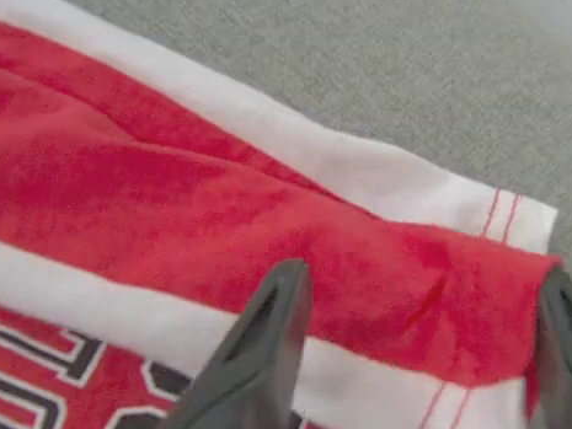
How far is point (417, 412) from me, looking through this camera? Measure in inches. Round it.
approx. 4 inches
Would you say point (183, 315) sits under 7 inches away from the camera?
yes
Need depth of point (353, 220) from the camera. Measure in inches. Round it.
approx. 5 inches
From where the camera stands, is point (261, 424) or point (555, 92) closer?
point (261, 424)
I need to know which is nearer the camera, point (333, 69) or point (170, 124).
point (170, 124)
